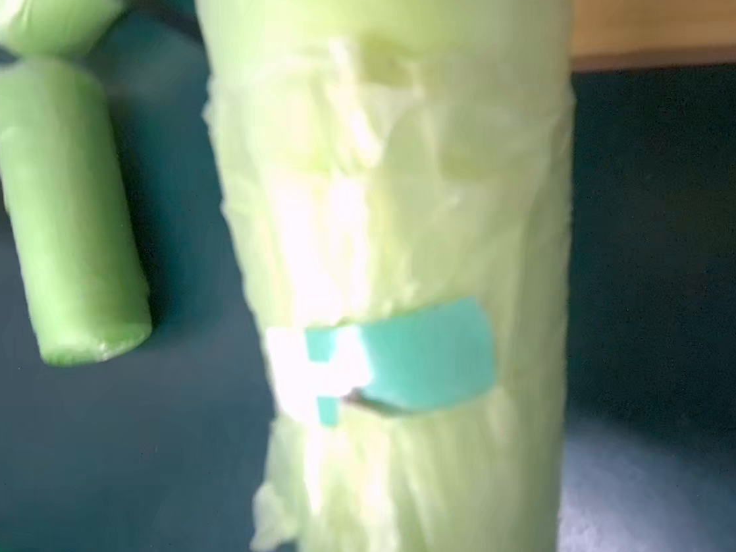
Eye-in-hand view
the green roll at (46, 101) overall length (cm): 14.2
